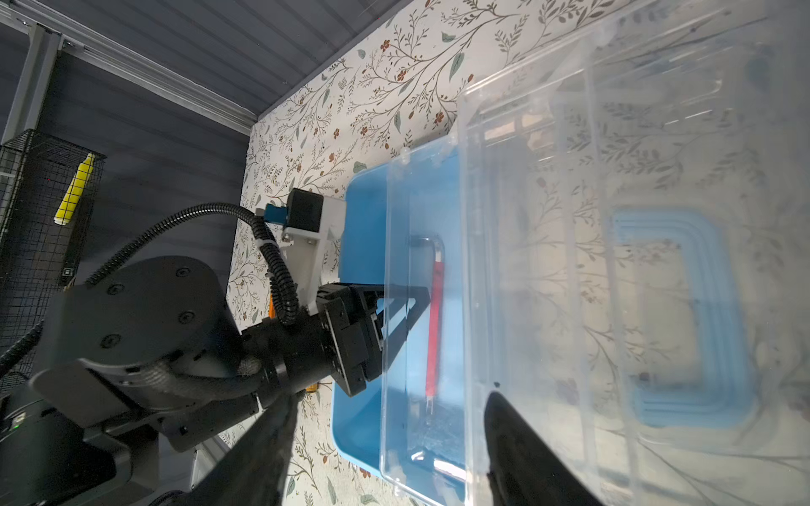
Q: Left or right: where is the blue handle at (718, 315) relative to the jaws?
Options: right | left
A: right
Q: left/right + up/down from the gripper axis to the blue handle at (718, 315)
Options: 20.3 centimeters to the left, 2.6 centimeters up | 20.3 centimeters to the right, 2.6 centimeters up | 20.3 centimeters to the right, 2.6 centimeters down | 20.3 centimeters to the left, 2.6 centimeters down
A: 20.3 centimeters to the right, 2.6 centimeters down
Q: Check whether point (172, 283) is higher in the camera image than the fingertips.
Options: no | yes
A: yes
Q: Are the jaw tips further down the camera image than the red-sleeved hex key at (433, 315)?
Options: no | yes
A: yes
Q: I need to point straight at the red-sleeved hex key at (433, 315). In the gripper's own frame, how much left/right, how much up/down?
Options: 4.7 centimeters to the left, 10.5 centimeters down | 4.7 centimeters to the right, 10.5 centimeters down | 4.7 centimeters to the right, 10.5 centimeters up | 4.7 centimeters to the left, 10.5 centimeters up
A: 4.7 centimeters to the right, 10.5 centimeters down
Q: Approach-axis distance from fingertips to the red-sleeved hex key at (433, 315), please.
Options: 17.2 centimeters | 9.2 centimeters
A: 17.2 centimeters
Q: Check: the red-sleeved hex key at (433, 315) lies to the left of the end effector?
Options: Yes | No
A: No
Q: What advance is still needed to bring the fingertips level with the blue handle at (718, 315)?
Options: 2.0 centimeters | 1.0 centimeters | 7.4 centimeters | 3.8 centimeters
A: 7.4 centimeters
